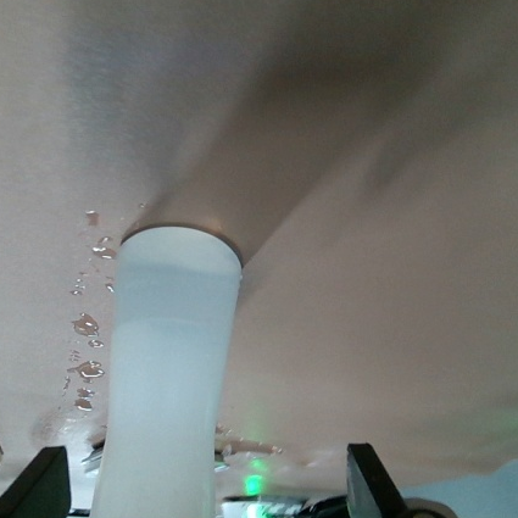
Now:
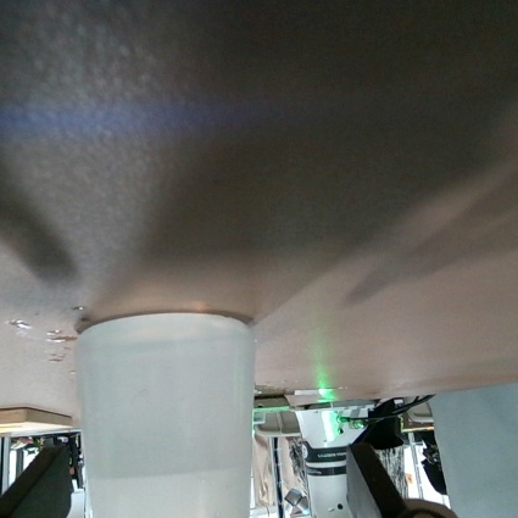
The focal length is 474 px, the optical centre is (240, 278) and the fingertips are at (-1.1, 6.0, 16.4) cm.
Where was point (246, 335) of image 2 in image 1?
[237, 279]
